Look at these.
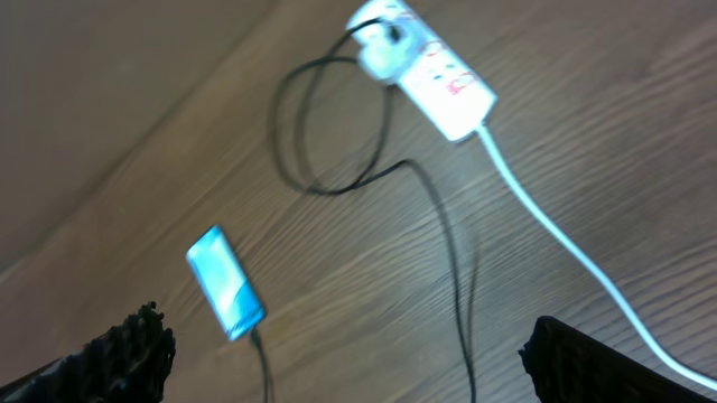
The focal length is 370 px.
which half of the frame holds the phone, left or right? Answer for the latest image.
left
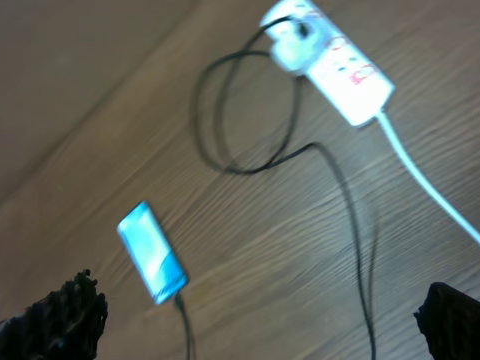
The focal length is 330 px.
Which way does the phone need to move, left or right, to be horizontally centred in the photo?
right
